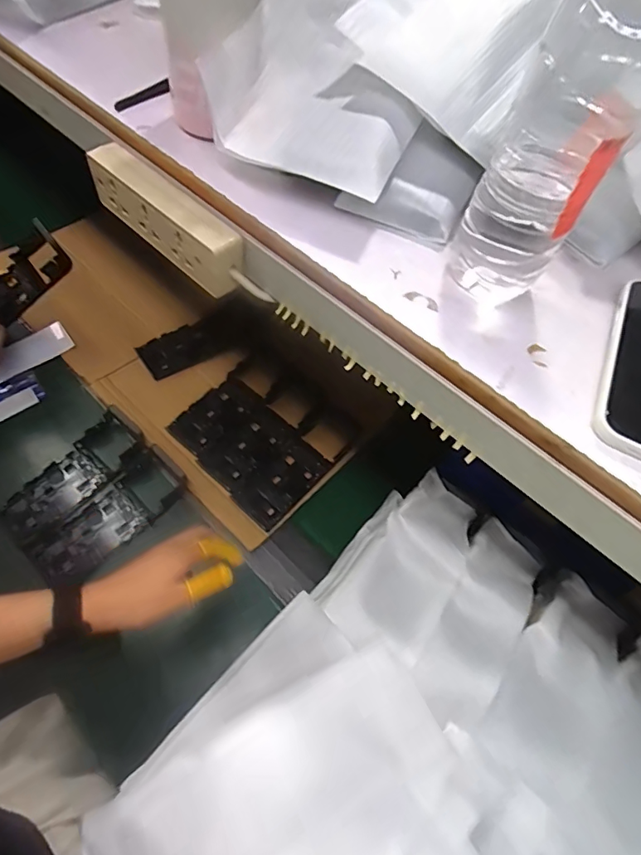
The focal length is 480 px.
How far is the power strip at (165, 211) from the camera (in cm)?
41.3
